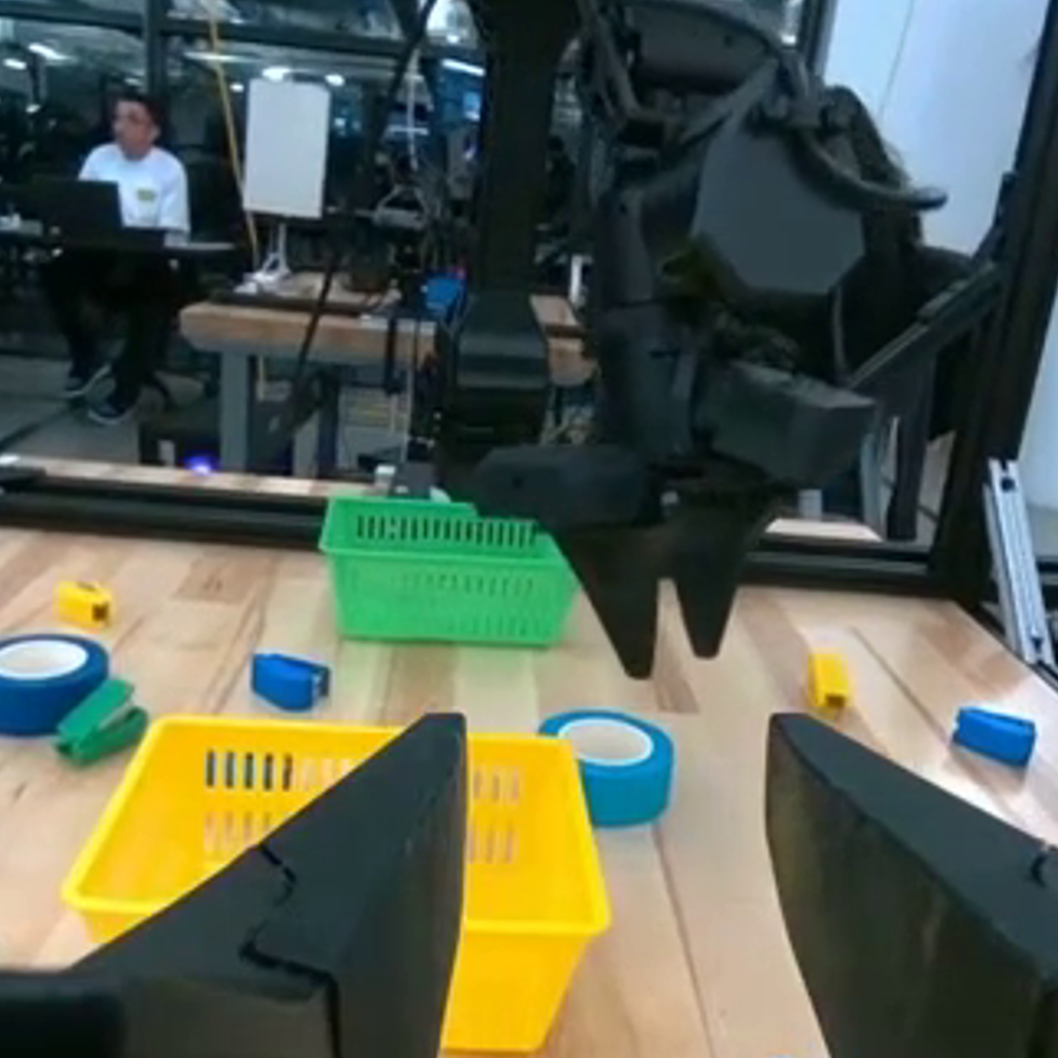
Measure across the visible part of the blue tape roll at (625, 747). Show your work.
True span ≈ 5.8 cm
Edge pixels: (590, 710), (652, 818)
Apparent span = √((652 − 590)² + (818 − 710)²) = 125 px
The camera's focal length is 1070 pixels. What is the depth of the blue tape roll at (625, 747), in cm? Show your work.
Distance = focal length × true span ÷ apparent span = 1070 × 5.8 ÷ 125 = 49.6 cm
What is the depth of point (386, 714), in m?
0.534
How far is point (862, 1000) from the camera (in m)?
0.083
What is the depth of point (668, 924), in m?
0.402
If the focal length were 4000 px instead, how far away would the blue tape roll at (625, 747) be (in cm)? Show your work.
Distance = focal length × true span ÷ apparent span = 4000 × 5.8 ÷ 125 = 185.6 cm
